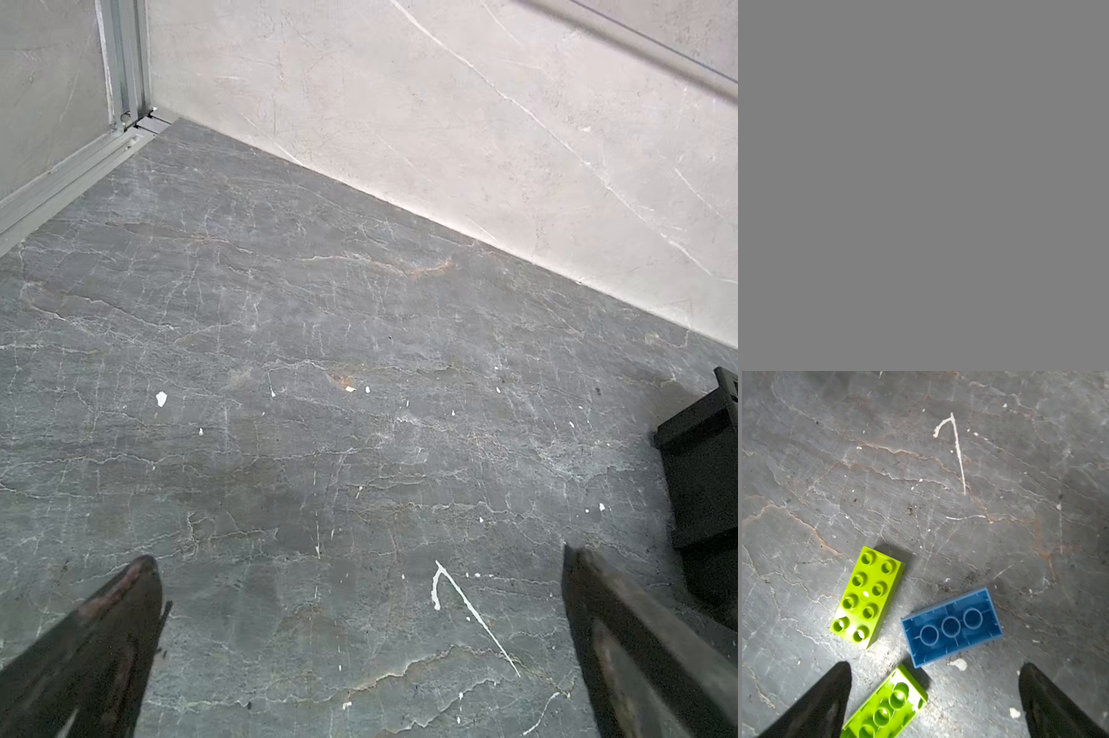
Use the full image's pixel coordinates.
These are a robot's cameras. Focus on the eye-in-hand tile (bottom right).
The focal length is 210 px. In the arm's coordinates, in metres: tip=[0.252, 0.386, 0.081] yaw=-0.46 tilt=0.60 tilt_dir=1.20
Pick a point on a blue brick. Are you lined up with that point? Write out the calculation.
Blue brick: at (951, 626)
Going straight down, the gripper lands at: (939, 642)
Error right in the image ≈ 0.008 m
Error up in the image ≈ 0.009 m
Image right, in the arm's axes = (cos(yaw), sin(yaw)) = (cos(-0.46), sin(-0.46)) = (0.896, -0.444)
Image up, in the arm's axes = (-sin(yaw), cos(yaw)) = (0.444, 0.896)
Move = error right · image right + error up · image up = 0.008 · (0.896, -0.444) + 0.009 · (0.444, 0.896) = (0.011, 0.005) m
New position = tip + move = (0.252, 0.386) + (0.011, 0.005) = (0.263, 0.391) m
Distance to move = √(0.011² + 0.005²) = 0.012 m
Lined up (within 0.02 m)? 0.012 < 0.02, so yes
